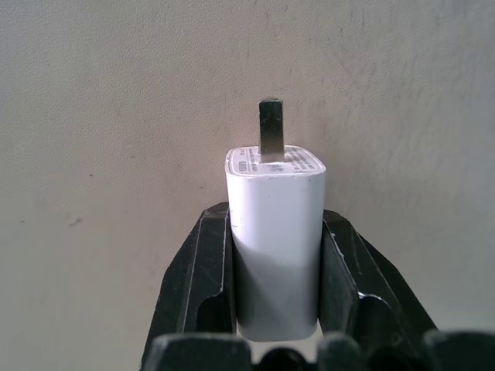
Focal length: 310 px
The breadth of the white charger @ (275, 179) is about 2 cm.
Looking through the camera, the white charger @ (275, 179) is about 7 cm away.
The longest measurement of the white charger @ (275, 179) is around 6 cm.
